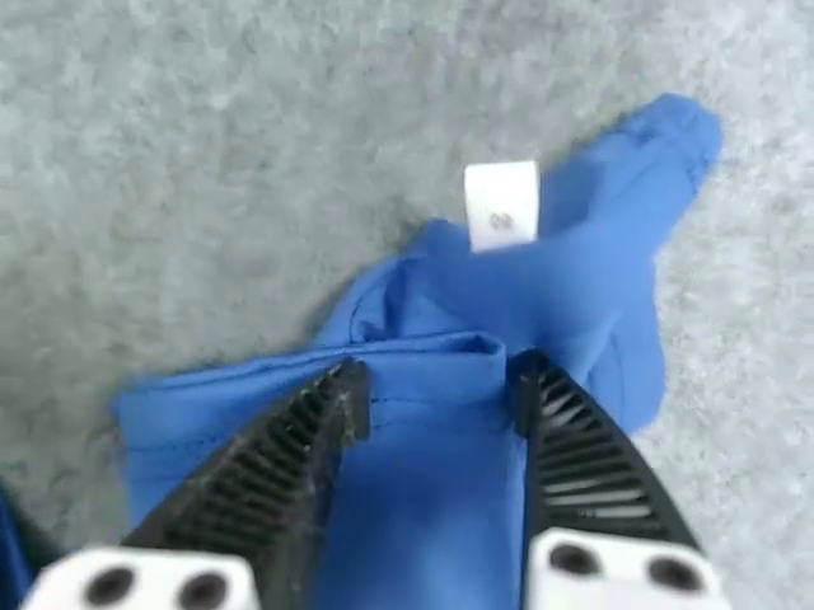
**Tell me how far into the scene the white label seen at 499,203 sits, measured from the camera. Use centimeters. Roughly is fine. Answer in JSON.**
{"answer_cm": 14}

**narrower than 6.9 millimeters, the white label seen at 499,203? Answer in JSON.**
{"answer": false}

